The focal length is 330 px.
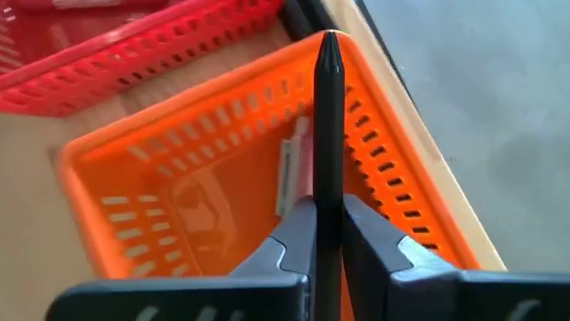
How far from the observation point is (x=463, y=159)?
981 mm

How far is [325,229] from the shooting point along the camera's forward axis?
0.10 m

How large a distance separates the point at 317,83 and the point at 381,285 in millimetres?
62

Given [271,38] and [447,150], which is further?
[447,150]

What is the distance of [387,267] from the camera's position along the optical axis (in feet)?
0.20

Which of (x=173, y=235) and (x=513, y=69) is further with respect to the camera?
(x=513, y=69)

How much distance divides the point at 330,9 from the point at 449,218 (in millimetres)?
126

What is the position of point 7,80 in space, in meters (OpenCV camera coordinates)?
(-0.096, -0.028, 0.115)

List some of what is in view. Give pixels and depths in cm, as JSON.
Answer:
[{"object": "black pen", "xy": [328, 145], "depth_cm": 9.9}]

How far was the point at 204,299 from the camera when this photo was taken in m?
0.04

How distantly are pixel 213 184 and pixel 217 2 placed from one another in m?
0.08

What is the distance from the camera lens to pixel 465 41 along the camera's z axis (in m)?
1.04

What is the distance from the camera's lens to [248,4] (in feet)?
0.46

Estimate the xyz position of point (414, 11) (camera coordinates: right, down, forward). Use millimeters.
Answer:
(433, -499, 1049)

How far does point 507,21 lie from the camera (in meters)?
1.06

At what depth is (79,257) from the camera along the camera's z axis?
0.507 feet

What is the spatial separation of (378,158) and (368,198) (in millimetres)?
28

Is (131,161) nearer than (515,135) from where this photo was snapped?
Yes
